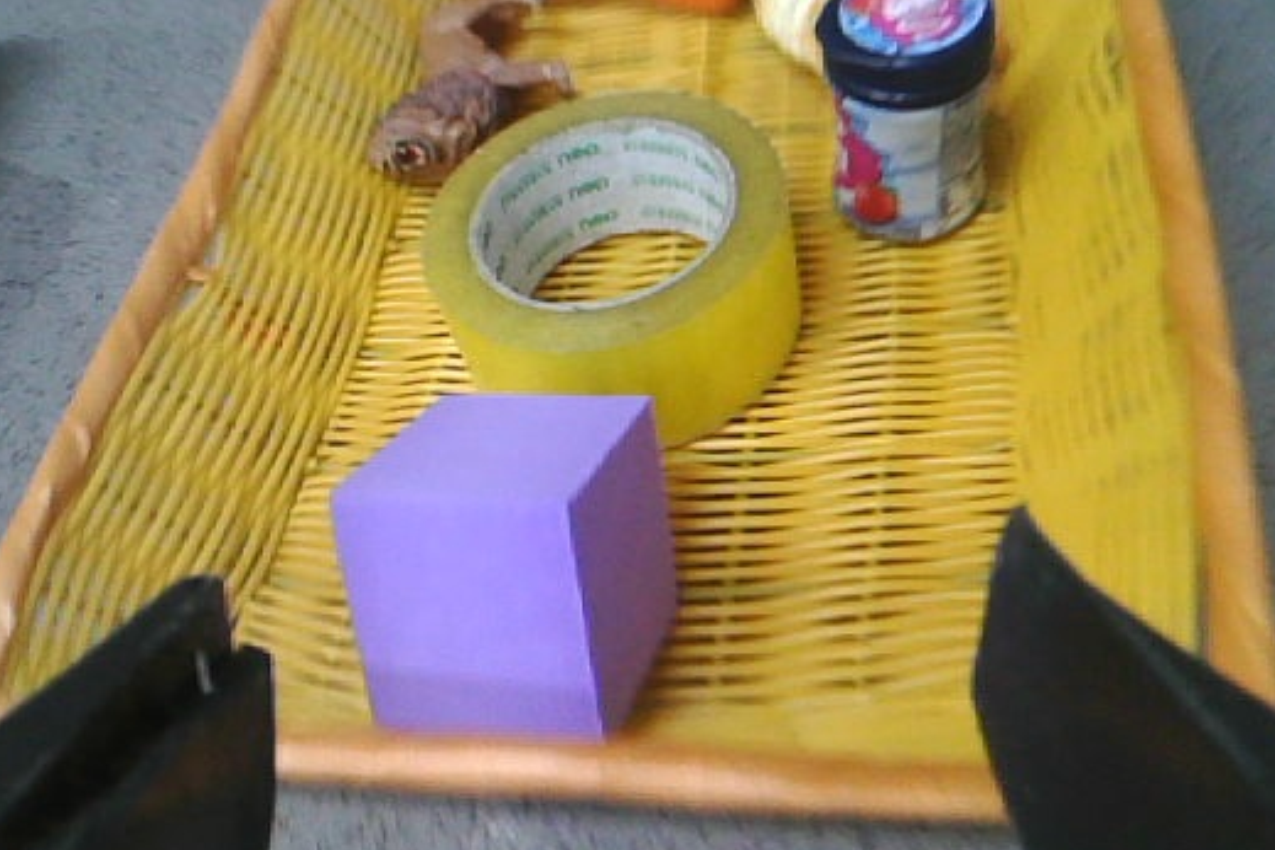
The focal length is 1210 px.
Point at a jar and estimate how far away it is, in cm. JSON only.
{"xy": [910, 97], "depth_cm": 33.8}
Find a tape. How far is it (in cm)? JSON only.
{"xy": [615, 261], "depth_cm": 41.6}
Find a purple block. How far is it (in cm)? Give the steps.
Location: (512, 558)
Edges: (342, 567), (674, 567)
Apparent span = 674 - 342 = 332 px
Real span ≈ 7.6 cm
Depth = focal length * real span / apparent span = 1210 * 7.6 / 332 = 27.7 cm
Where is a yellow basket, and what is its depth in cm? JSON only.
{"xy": [1187, 327], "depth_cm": 28.1}
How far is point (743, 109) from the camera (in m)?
0.447
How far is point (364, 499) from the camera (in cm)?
26.4
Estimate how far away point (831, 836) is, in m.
0.289
